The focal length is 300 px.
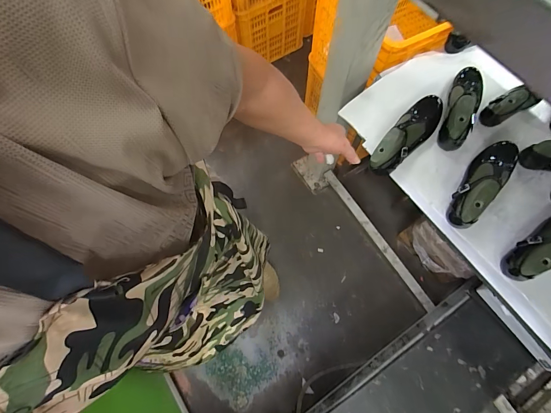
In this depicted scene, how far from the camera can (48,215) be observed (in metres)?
0.150

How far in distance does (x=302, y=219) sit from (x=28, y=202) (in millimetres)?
1333

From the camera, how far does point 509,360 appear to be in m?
0.950

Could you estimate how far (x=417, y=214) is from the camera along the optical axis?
132.6 centimetres

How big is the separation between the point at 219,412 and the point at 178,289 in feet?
3.608

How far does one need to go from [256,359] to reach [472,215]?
38.34 inches

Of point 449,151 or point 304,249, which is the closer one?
point 449,151

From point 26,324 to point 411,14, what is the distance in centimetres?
166.2

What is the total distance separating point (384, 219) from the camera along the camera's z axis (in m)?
1.423

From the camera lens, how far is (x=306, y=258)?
1.386 meters

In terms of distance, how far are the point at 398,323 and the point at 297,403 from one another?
505 mm

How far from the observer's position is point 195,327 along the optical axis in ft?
2.534

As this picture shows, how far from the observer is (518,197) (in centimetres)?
72.6

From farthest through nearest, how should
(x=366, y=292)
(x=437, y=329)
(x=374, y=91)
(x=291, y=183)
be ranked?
1. (x=291, y=183)
2. (x=366, y=292)
3. (x=437, y=329)
4. (x=374, y=91)

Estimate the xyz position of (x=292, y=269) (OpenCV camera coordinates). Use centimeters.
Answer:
(7.6, 28.6, 137.6)

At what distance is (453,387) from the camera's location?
0.913 meters

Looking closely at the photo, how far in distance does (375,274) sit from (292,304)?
1.273 feet

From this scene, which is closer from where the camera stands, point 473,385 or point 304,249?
point 473,385

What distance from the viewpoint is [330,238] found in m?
1.400

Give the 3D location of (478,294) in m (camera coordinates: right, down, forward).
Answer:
(0.675, 0.293, 1.006)

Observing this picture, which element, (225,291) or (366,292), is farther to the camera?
(366,292)

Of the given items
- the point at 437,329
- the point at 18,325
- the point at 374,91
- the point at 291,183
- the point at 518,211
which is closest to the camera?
the point at 18,325

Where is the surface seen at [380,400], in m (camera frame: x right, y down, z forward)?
(0.318, 0.587, 0.916)
